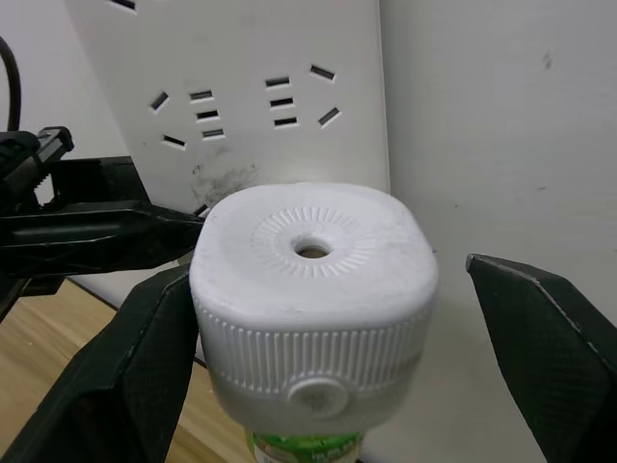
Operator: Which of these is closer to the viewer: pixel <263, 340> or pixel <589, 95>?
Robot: Pixel <263, 340>.
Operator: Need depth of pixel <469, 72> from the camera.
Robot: Approx. 12.9 cm.
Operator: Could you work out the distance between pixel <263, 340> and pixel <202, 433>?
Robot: Approx. 31.5 cm.
